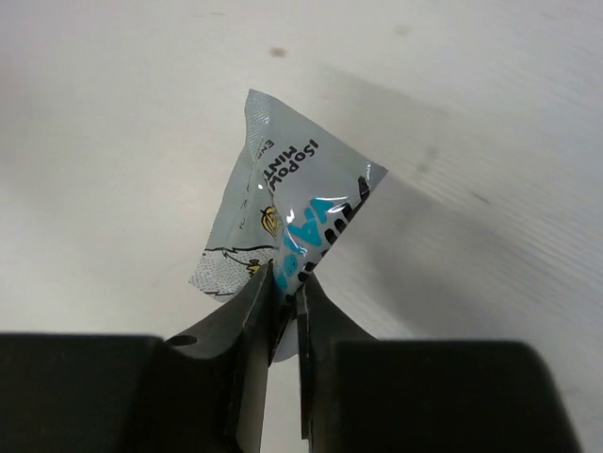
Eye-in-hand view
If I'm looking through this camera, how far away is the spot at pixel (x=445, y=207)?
192 mm or so.

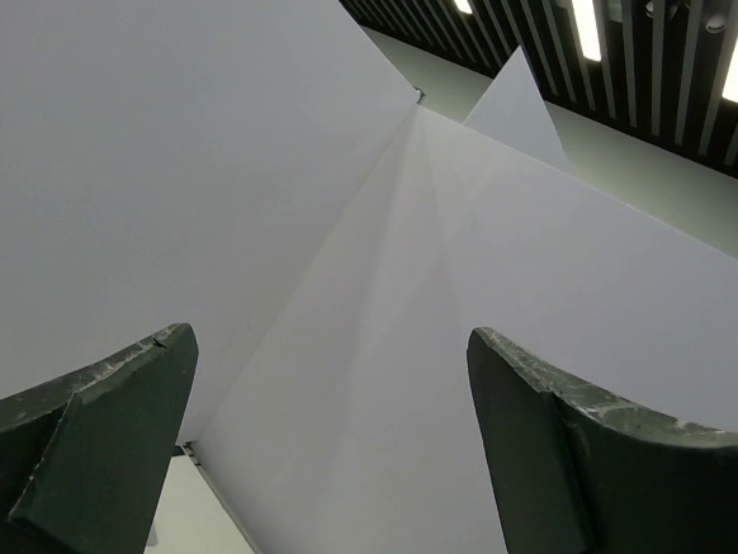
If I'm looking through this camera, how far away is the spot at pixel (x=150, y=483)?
116 mm or so.

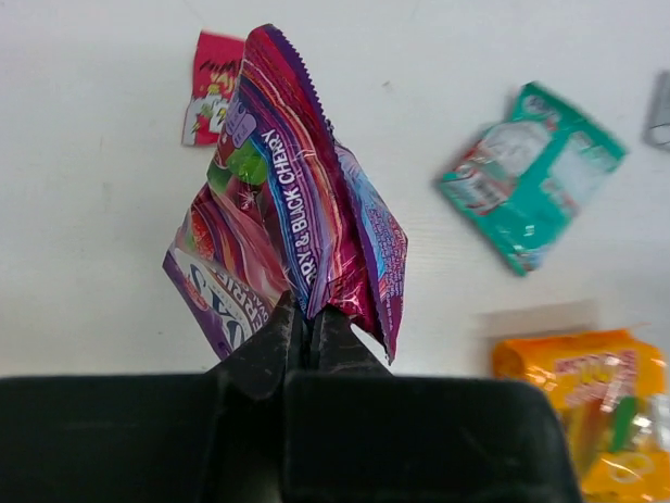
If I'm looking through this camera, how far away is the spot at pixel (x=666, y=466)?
370 mm or so.

